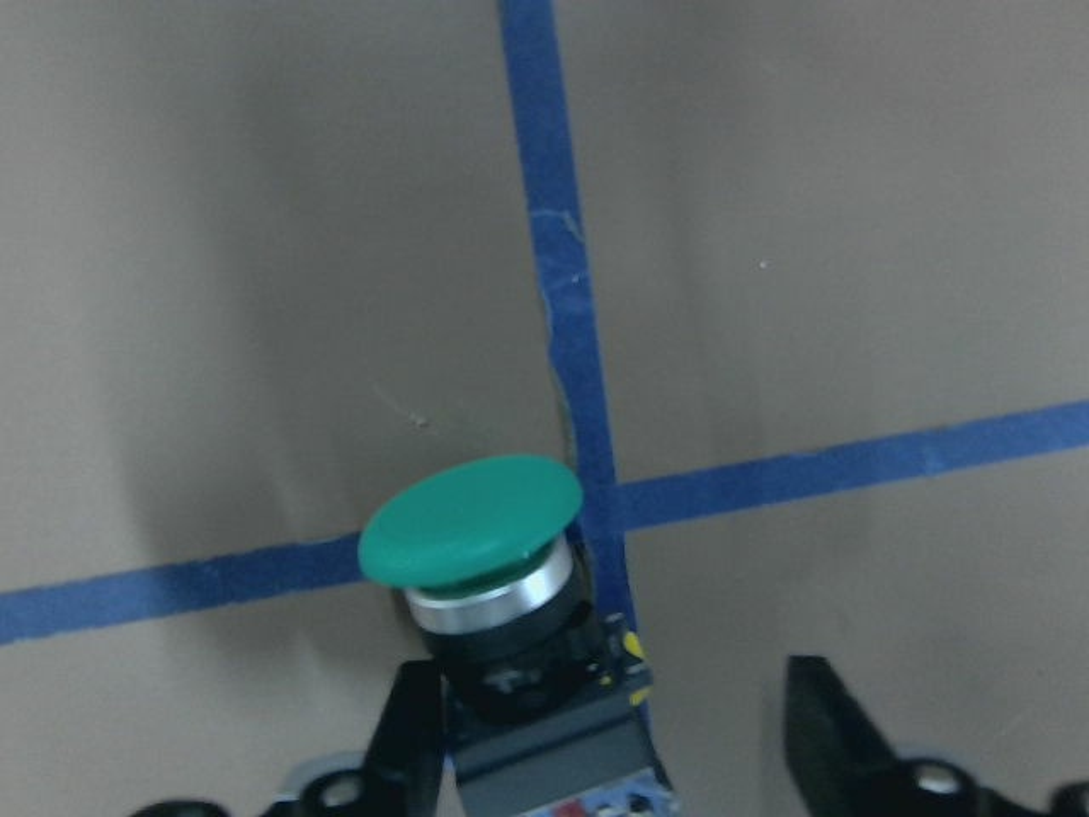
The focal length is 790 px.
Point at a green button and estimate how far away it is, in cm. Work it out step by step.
Position in the image: (478, 519)
Endpoints: (359, 552), (581, 491)
Apparent span = sqrt((581 - 359)^2 + (552 - 491)^2) = 230 px
True span ≈ 3.7 cm
Distance = focal length * true span / apparent span = 790 * 3.7 / 230 = 12.7 cm
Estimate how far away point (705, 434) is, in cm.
15.8
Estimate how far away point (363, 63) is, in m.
0.138
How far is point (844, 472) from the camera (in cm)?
16.3
